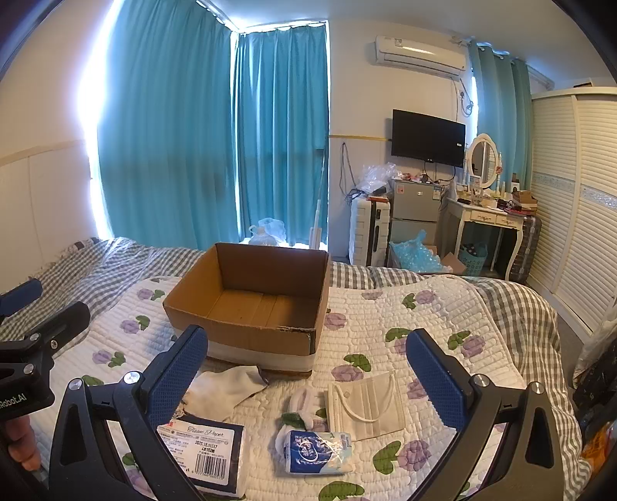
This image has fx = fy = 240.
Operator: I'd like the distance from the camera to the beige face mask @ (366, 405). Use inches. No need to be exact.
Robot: Looks like 10 in.
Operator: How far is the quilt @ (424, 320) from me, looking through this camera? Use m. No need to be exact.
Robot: That's 0.39 m.
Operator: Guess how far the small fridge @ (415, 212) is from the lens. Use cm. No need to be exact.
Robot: I'd estimate 171 cm.
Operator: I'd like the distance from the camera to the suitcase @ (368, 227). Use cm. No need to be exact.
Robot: I'd estimate 178 cm.
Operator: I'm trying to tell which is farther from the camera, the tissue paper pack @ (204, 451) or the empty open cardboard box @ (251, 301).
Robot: Looks like the empty open cardboard box.
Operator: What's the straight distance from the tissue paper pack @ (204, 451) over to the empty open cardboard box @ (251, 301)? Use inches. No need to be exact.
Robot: It comes to 12 in.
